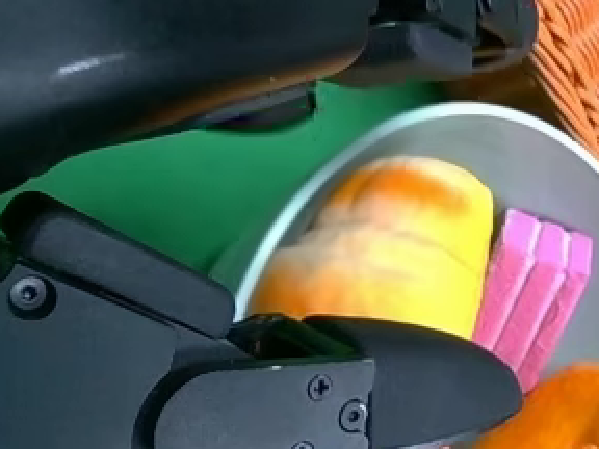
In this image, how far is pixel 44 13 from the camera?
7.4 cm

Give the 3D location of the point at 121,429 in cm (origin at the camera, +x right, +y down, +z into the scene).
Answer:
(-2.3, 2.6, 10.6)

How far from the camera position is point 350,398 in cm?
12.4

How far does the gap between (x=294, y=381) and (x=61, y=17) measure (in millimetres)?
63

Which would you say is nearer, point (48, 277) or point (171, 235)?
point (48, 277)

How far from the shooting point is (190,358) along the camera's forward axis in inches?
4.53

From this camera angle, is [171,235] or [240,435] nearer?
[240,435]

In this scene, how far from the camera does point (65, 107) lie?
0.251 ft

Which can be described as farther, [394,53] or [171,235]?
[171,235]

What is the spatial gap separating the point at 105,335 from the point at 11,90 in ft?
0.13

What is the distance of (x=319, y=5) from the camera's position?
99 millimetres

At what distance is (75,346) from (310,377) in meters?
0.04

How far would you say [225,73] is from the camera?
0.09 metres

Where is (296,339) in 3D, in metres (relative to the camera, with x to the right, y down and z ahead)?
(0.000, 0.019, 0.131)

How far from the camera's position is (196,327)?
0.388ft

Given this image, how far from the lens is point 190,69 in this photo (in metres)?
0.09
